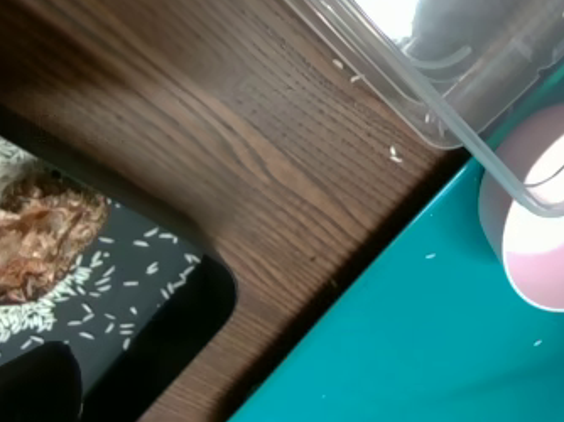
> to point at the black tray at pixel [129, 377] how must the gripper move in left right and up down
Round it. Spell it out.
eleven centimetres to the left, then fourteen centimetres down
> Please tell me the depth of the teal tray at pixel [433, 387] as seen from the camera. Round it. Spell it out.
thirty-seven centimetres
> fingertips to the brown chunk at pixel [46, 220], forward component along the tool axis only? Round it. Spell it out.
twelve centimetres
